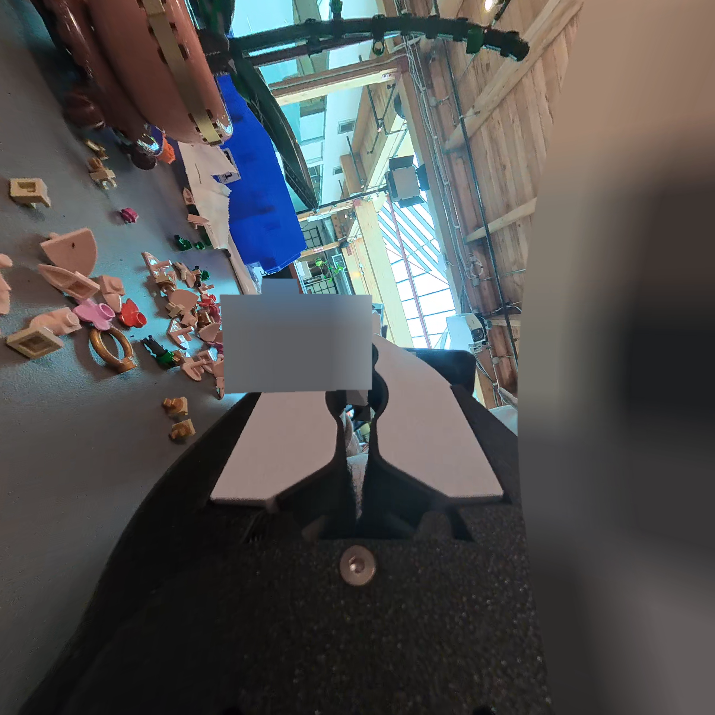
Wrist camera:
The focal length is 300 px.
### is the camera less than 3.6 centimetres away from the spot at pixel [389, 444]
Nope

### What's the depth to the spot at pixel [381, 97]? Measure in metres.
4.907 metres

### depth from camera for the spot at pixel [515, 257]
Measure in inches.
148.6 inches

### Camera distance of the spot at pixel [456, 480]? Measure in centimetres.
6.7 centimetres

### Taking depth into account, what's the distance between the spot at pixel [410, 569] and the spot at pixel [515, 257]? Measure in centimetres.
441.3 centimetres

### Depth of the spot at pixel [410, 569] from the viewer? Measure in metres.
0.049 metres

